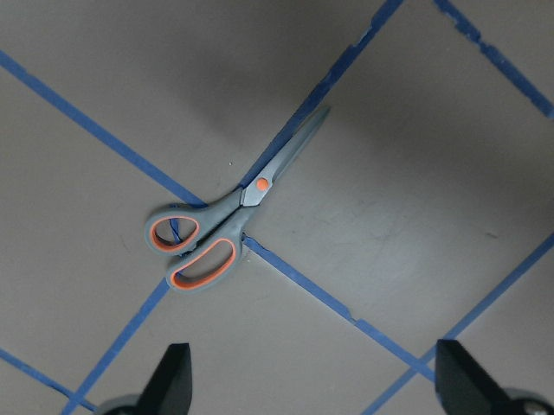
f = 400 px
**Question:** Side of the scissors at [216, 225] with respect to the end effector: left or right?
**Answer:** With respect to the fingers, the scissors at [216, 225] is located on the left.

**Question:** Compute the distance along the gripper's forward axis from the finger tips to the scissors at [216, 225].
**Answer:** Ignoring sideways offset, the scissors at [216, 225] is ahead of the fingertips along the approach axis by 141 millimeters.

